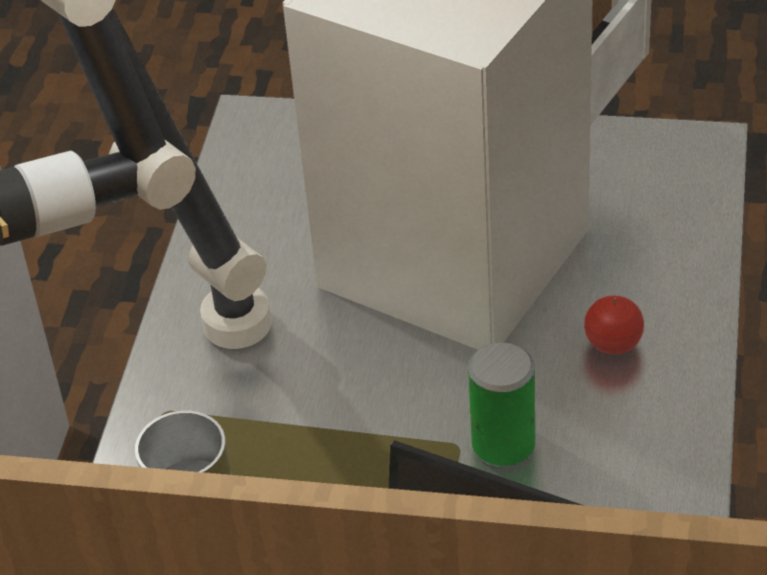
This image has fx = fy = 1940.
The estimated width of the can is 0.06 m.
